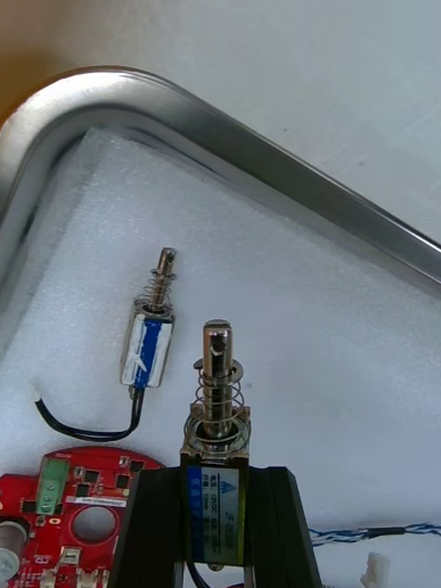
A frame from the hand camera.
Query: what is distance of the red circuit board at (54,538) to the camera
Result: Roughly 19.7 cm from the viewpoint.
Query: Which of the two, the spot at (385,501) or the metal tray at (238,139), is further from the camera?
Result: It's the spot at (385,501).
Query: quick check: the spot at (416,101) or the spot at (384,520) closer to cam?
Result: The closer one is the spot at (416,101).
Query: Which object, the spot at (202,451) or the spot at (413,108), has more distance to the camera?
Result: The spot at (413,108) is the farther one.
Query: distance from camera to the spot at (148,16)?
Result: It's about 14.2 cm away.
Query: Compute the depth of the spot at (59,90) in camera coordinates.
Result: 11.9 cm, roughly.
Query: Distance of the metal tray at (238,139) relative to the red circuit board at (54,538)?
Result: I'd say 18.3 cm.
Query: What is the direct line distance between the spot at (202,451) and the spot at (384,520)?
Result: Just about 19.3 cm.
